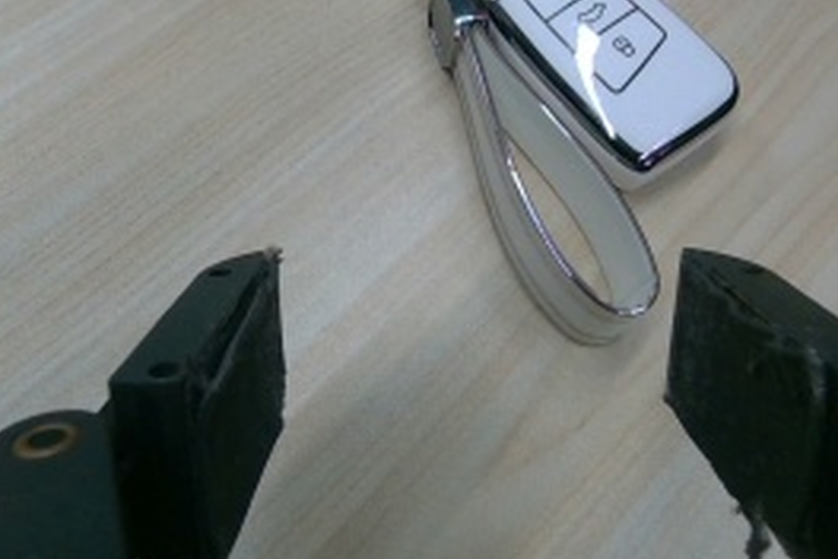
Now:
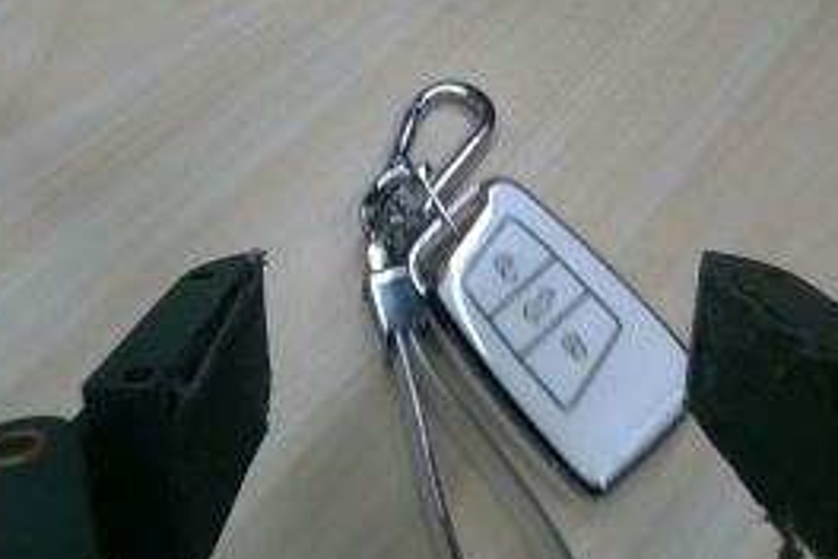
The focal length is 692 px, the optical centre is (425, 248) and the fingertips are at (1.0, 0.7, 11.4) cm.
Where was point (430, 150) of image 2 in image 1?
out of view
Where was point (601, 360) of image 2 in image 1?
[649, 57]
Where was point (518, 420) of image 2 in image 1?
[569, 102]
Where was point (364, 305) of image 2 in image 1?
[429, 31]
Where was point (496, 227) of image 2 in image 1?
out of view
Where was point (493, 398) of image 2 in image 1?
[546, 82]
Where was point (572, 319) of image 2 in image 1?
[623, 26]
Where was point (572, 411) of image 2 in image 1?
[622, 93]
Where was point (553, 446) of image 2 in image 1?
[602, 124]
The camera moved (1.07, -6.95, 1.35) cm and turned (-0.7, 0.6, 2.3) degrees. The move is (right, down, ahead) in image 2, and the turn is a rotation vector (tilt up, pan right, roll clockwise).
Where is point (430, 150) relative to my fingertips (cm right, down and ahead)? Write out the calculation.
Match in image 1: out of view, so can't triangulate
Depth ≈ 17.7 cm
Right of the camera = (x - centre x) × depth / focal length = (430 - 425) × 17.7 / 692 = 0.1 cm
Down from the camera = (y - centre y) × depth / focal length = (150 - 248) × 17.7 / 692 = -2.5 cm
Offset = (right, down, depth) - fingertips = (0.1, -2.5, 17.7) - (1.0, 0.7, 11.4) = (-0.9, -3.2, 6.3) cm
Between the fingers? no
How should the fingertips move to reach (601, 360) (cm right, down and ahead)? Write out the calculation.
Match in image 1: (649, 57)
Lens distortion: small
Corrected for the turn = (649, 57) rotated by (0.7, -0.6, -2.3) degrees = (634, 40)
Parallax in y = 40 - 360 = -320 px
Pixels from centre = 40 - 248 = -208 px
Depth = (focal length × move down - pixels from centre × move ahead) / parallax = (692 × (-6.95) - (-208) × 1.35) / (-320) = (-4809.4 - (-280.8)) / (-320) = -4528.6 / (-320) = 14.2 cm
Right of the camera = (x - centre x) × depth / focal length = (601 - 425) × 14.2 / 692 = 3.6 cm
Down from the camera = (y - centre y) × depth / focal length = (360 - 248) × 14.2 / 692 = 2.3 cm
Offset = (right, down, depth) - fingertips = (3.6, 2.3, 14.2) - (1.0, 0.7, 11.4) = (2.6, 1.6, 2.8) cm
Between the fingers? no
